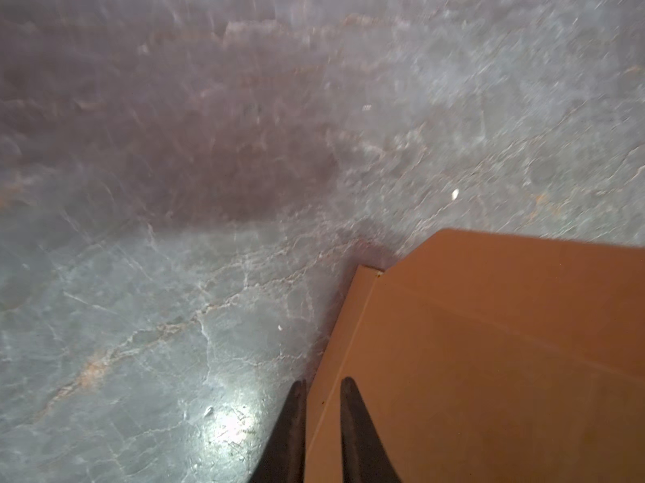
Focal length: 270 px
Operator: I need the depth offset of the surface at 498,81 relative to the surface at 41,17, please. (Unit: inches)
Robot: 3.4 inches.
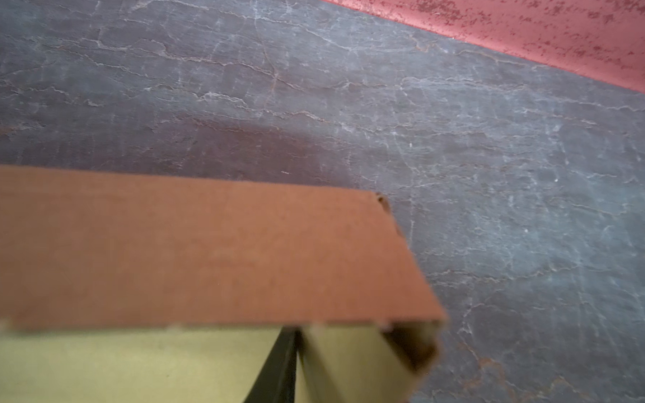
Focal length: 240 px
Operator: I need the depth offset of the surface at 493,42 relative to the surface at 213,140, please. (Unit: inches)
Robot: 3.6 inches.
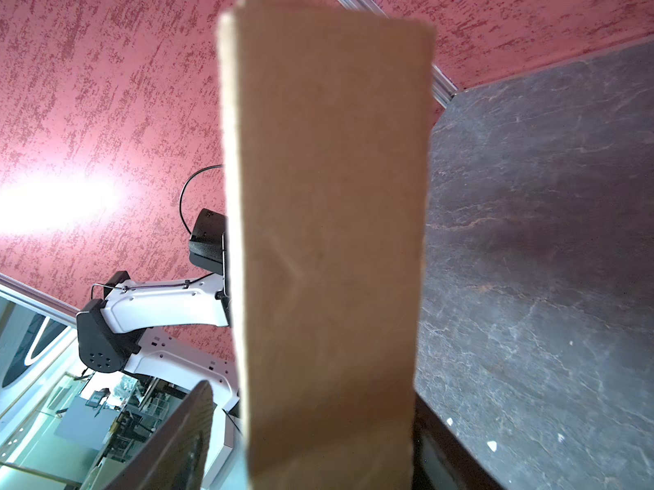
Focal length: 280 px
Operator: I need the depth offset of the surface at 71,267 relative to the surface at 551,386, please. (Unit: inches)
Robot: 14.8 inches.
